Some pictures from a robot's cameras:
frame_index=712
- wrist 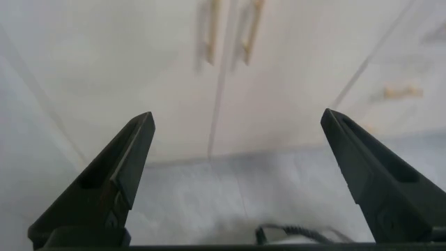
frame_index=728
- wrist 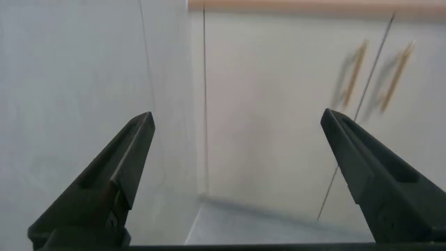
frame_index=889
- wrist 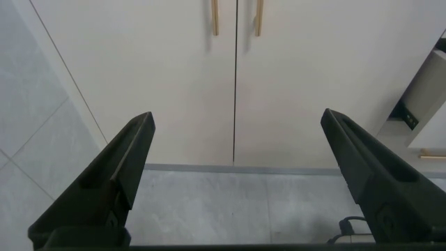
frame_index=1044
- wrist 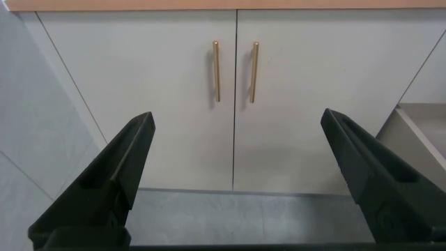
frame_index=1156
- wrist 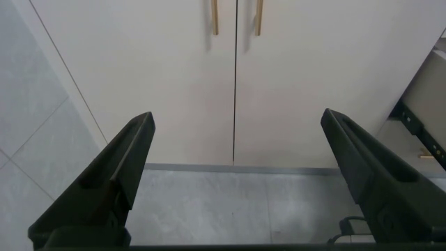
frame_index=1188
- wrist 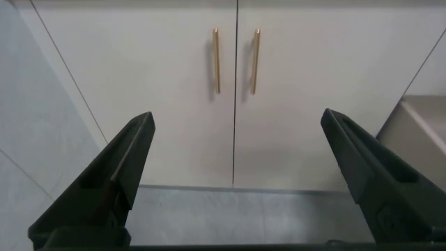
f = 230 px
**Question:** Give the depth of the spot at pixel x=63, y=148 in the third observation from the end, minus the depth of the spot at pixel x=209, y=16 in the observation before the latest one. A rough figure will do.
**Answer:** 142 mm

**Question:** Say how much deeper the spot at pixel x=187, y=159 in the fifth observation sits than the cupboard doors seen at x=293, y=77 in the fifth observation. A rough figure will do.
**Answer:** about 225 mm

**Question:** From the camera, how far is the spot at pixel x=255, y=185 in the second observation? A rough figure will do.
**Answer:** about 751 mm

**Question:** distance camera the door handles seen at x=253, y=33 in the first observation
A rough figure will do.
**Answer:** about 443 mm

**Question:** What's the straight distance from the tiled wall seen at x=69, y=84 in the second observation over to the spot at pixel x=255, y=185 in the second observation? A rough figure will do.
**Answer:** about 615 mm

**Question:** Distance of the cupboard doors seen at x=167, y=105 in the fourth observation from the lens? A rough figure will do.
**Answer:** about 569 mm

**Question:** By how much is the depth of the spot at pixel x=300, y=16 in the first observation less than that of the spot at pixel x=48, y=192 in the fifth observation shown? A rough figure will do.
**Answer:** 87 mm

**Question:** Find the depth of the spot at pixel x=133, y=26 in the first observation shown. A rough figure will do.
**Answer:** about 388 mm

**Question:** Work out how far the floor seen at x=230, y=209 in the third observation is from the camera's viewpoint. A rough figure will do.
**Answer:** about 754 mm

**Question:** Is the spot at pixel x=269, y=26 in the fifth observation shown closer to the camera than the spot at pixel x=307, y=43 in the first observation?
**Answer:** yes

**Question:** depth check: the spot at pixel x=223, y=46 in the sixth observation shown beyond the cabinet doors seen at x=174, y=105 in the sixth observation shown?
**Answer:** no

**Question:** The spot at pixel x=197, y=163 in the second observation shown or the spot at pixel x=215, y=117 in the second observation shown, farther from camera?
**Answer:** the spot at pixel x=197, y=163 in the second observation shown

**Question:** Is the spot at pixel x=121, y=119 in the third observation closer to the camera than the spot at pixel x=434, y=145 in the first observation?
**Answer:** yes

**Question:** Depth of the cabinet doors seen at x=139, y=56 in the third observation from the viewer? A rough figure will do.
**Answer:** about 487 mm

